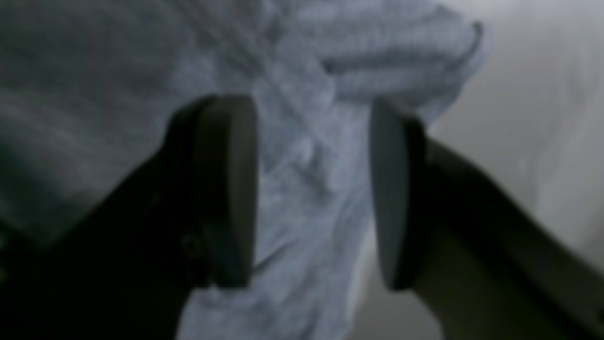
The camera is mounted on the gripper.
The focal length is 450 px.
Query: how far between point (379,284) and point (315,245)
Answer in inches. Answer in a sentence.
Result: distance from point (379,284) to point (315,245) is roughly 2 inches
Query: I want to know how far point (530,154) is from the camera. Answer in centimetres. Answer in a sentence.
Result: In camera coordinates, point (530,154) has a depth of 30 centimetres.
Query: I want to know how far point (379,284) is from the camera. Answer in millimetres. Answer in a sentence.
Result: The z-distance from the camera to point (379,284) is 270 millimetres.
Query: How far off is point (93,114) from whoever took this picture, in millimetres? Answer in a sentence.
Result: The range from the camera to point (93,114) is 175 millimetres.
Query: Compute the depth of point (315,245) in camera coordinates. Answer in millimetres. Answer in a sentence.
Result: The range from the camera to point (315,245) is 240 millimetres.
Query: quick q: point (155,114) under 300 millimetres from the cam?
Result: yes
